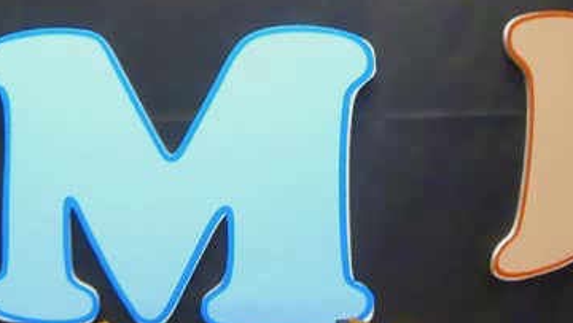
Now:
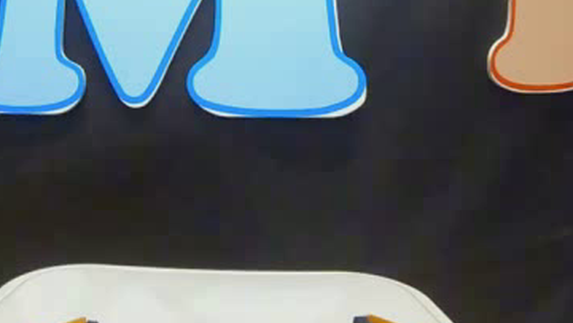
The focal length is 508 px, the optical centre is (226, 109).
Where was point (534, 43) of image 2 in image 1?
[537, 234]
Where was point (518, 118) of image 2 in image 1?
[513, 296]
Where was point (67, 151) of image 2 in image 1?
out of view
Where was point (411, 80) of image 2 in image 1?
[415, 285]
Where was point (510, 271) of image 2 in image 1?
out of view
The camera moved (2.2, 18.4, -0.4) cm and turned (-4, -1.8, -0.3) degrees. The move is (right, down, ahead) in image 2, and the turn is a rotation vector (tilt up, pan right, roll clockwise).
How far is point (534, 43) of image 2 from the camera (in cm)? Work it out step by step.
Match in image 1: (537, 234)
Lens distortion: too large to triangulate
Depth by eye ≈ 42.5 cm
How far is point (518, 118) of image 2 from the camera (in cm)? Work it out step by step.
Match in image 1: (513, 296)
Lens distortion: too large to triangulate
Depth by eye ≈ 43.8 cm
